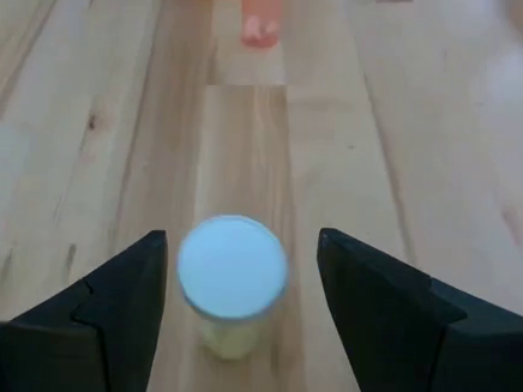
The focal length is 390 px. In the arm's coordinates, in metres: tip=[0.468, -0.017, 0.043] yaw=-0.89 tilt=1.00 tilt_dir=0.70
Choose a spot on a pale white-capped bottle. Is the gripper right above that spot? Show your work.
Pale white-capped bottle: at (232, 275)
Going straight down, the gripper lands at: (242, 247)
Error right in the image ≈ -0.004 m
Error up in the image ≈ -0.014 m
Image right, in the arm's axes = (cos(yaw), sin(yaw)) = (cos(-0.89), sin(-0.89)) = (0.629, -0.777)
Image up, in the arm's axes = (-sin(yaw), cos(yaw)) = (0.777, 0.629)
Move = error right × image right + error up × image up = -0.004 × (0.629, -0.777) + (-0.014) × (0.777, 0.629) = (-0.013, -0.006) m
Goal = tip + move = (0.468, -0.017) + (-0.013, -0.006) = (0.455, -0.023) m
Length of the move = √((-0.013)² + (-0.006)²) = 0.014 m
Lined up (within 0.02 m)? 0.014 < 0.02, so yes
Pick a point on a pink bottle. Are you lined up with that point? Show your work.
Pink bottle: at (262, 9)
Going straight down, the gripper lands at: (242, 247)
Error right in the image ≈ 0.021 m
Error up in the image ≈ 0.156 m
Image right, in the arm's axes = (cos(yaw), sin(yaw)) = (cos(-0.89), sin(-0.89)) = (0.629, -0.777)
Image up, in the arm's axes = (-sin(yaw), cos(yaw)) = (0.777, 0.629)
Move = error right × image right + error up × image up = 0.021 × (0.629, -0.777) + 0.156 × (0.777, 0.629) = (0.134, 0.082) m
Goal = tip + move = (0.468, -0.017) + (0.134, 0.082) = (0.602, 0.065) m
Length of the move = √(0.134² + 0.082²) = 0.157 m
Lined up (within 0.02 m)? 0.157 ≥ 0.02, so no
